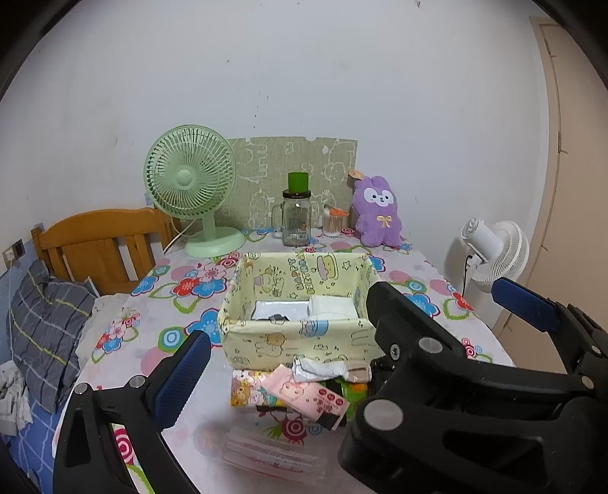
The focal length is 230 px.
> Is the spot at (255, 438) in excess of 0.1 m from the lens?
yes
> Could you estimate how far the spot at (260, 228) is from the camera, in m?
0.705 m
> Say the depth of the spot at (152, 108). (Unit: m)
0.469 m
> How distant is the spot at (456, 243) from the spot at (312, 364), in m?
0.860 m
> Camera-to-spot at (456, 243) range, in m?
0.810 m
> Is the spot at (121, 187) further back in the scene than the spot at (312, 364)?
yes
> the depth at the spot at (168, 125), in m?
0.511 m
